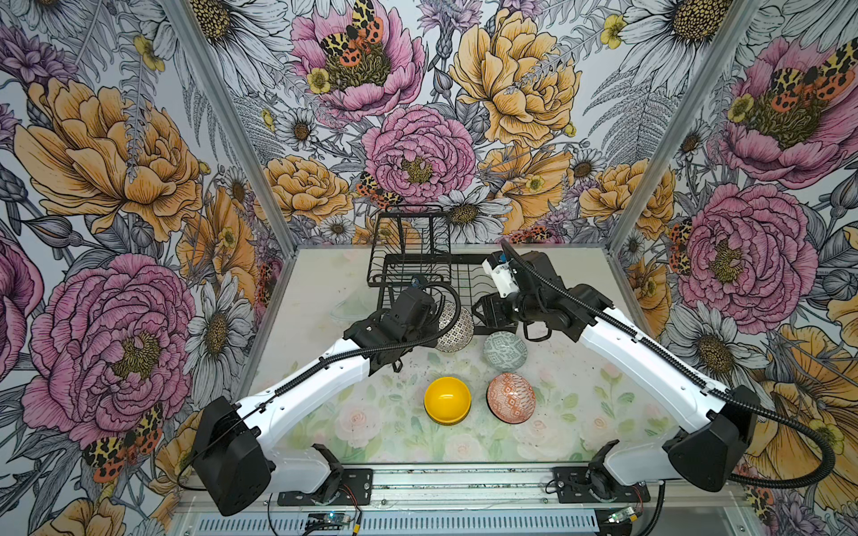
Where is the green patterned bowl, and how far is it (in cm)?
(505, 351), 95.8 cm
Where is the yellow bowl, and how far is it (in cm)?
(448, 399), 84.1 cm
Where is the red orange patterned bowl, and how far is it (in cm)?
(511, 398), 86.4 cm
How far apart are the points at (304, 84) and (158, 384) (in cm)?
75.8
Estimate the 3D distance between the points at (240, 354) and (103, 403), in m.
0.398
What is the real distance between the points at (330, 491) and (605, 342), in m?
0.587
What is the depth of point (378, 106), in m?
0.901
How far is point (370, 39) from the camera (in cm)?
78.9
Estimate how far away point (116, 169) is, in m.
0.595
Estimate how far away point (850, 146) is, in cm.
55.9
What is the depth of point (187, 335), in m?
0.766
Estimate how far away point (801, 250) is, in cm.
63.5
